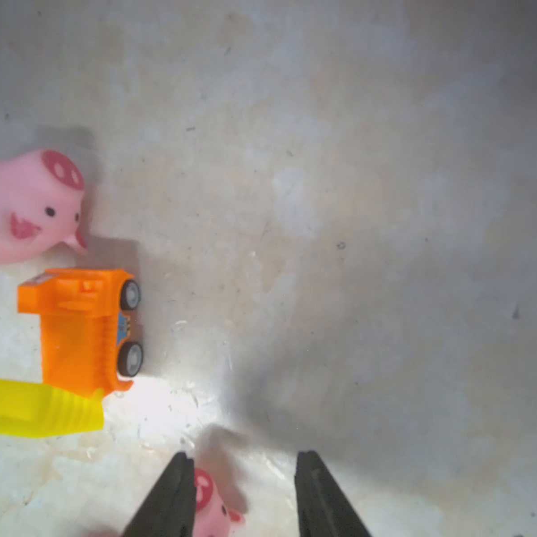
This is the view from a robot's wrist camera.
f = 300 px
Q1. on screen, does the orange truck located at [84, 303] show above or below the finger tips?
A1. Above.

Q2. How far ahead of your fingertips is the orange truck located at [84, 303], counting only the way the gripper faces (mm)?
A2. 17 mm.

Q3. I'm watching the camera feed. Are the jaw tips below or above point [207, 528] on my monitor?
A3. Above.

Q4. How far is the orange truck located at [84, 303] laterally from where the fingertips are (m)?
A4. 0.055 m to the left.

